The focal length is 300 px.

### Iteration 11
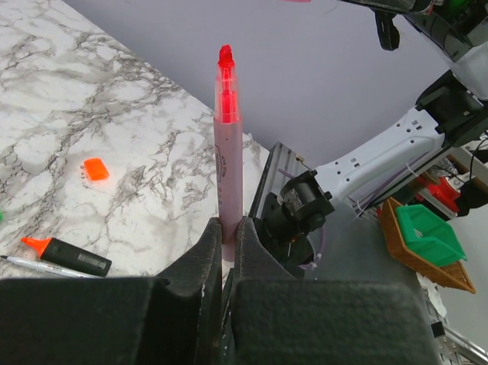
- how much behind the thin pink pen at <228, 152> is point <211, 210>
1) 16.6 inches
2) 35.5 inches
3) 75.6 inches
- 1)

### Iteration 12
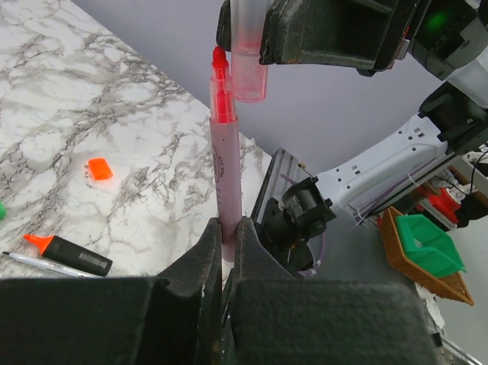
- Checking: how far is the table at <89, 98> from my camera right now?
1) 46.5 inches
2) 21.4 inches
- 2)

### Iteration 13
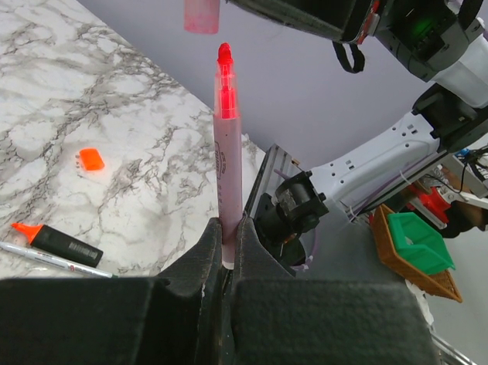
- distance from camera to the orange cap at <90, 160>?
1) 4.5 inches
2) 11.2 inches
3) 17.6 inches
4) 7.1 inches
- 3)
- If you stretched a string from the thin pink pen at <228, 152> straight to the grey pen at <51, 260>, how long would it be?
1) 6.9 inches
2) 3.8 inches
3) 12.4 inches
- 3)
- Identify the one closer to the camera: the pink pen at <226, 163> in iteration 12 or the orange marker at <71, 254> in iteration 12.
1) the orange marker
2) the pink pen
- 2)
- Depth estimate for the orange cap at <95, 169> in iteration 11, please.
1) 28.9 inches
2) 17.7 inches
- 2)
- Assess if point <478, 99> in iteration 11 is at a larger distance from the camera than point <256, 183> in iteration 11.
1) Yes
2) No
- 2)
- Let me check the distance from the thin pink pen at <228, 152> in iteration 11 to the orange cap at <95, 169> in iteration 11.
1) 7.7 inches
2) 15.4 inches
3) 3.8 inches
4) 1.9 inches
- 2)
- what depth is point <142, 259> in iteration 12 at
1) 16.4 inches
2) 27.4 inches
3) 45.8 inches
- 1)
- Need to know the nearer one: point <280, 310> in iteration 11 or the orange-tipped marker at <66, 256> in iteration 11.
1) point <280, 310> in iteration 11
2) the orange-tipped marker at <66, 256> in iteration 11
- 1)
